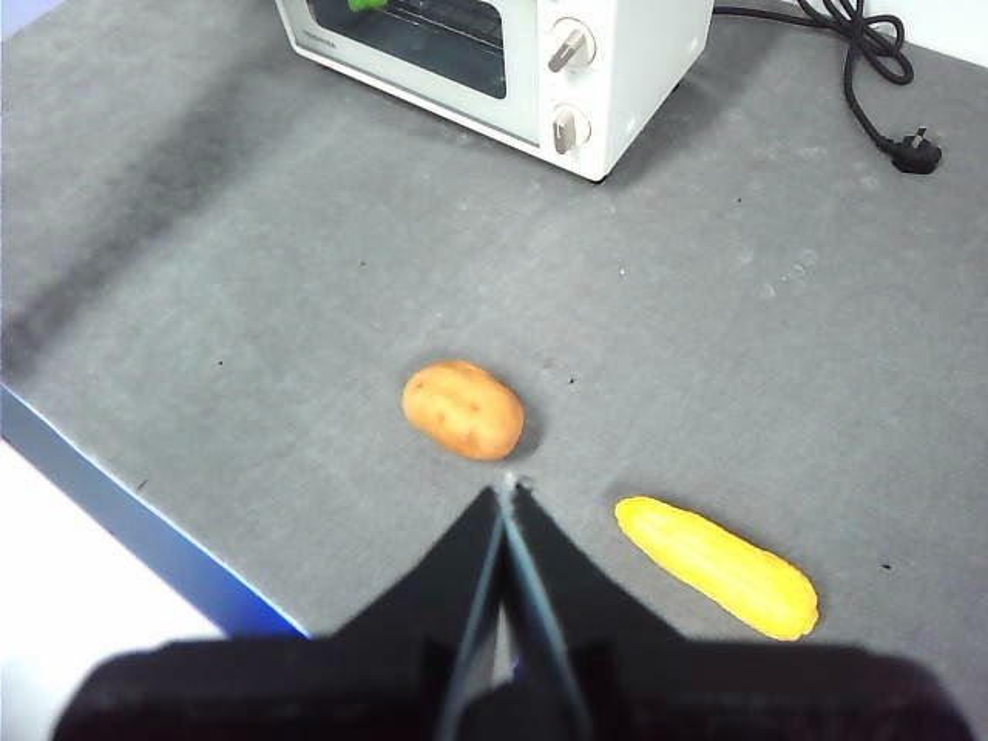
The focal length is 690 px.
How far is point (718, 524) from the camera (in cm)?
48.3
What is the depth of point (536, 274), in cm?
59.4
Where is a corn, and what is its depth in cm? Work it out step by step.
Pixel: (760, 587)
Edges: (699, 590), (735, 536)
Size in pixels = √((735 - 699)² + (590 - 536)²) = 65 px
Real size ≈ 4.1 cm
Depth = focal length × real size / size in pixels = 690 × 4.1 / 65 = 43.5 cm
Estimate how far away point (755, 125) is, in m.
0.668
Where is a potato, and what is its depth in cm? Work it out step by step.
Pixel: (454, 400)
Edges: (414, 373), (515, 443)
Size in pixels = √((515 - 414)² + (443 - 373)²) = 123 px
Real size ≈ 8.9 cm
Depth = focal length × real size / size in pixels = 690 × 8.9 / 123 = 49.9 cm
